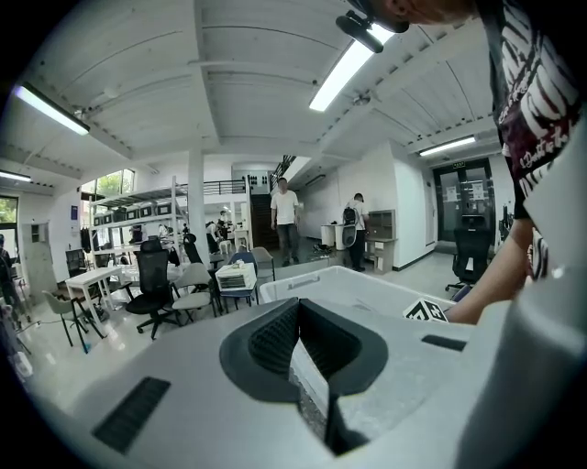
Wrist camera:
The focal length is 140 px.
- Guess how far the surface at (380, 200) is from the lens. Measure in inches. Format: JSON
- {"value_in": 108}
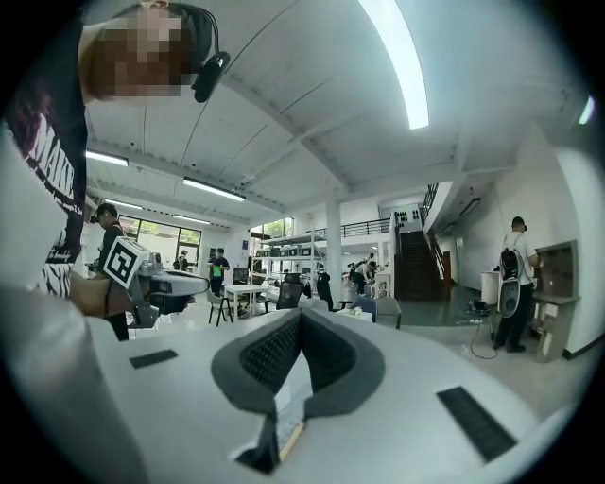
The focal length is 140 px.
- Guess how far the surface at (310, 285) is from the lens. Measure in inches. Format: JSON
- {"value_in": 92}
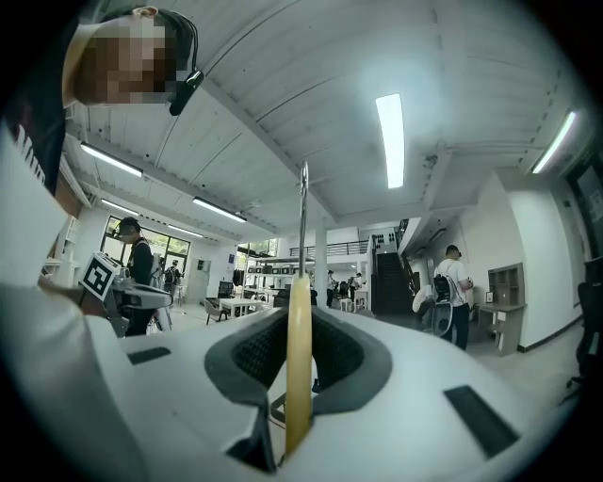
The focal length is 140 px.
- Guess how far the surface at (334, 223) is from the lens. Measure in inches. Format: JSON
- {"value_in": 131}
